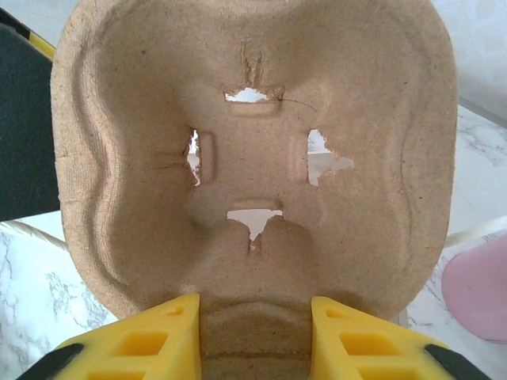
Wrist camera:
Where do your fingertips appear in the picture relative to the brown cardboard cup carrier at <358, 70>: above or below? Below.
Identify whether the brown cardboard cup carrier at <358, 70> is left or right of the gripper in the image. Right.
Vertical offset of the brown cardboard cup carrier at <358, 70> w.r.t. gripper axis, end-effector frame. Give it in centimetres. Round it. 7cm up.
